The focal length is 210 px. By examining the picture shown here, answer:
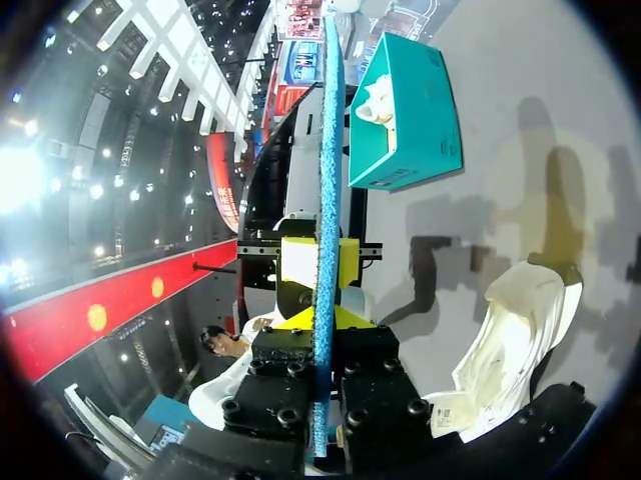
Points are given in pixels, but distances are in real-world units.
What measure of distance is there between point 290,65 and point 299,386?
8.09 metres

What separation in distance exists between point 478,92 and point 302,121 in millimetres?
2659

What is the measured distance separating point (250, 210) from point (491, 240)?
2.62m

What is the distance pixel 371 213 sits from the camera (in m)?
0.87

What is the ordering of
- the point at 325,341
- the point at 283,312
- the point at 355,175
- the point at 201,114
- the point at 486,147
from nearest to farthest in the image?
the point at 325,341 < the point at 283,312 < the point at 486,147 < the point at 355,175 < the point at 201,114

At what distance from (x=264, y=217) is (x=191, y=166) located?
14.915 feet

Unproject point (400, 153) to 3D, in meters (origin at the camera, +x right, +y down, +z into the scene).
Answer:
(0.116, -0.120, 0.301)

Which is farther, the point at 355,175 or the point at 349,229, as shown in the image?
the point at 349,229

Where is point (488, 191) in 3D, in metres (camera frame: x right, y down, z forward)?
(0.250, -0.060, 0.252)

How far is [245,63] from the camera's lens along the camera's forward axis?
18.059ft

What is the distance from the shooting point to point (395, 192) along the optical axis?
24.62 inches

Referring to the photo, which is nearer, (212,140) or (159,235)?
(159,235)

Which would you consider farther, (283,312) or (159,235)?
(159,235)

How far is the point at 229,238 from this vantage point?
6932 millimetres

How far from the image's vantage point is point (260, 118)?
6.18 metres

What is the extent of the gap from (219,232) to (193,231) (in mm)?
1002

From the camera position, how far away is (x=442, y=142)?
302 mm

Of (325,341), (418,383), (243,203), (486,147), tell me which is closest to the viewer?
(325,341)

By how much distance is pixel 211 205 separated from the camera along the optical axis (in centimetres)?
633.6

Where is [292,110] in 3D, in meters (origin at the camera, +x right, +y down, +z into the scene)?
(-0.430, -1.608, 2.498)

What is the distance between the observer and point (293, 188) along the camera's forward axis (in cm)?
256.7

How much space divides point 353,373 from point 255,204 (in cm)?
271.3

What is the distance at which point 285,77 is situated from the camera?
18.822ft
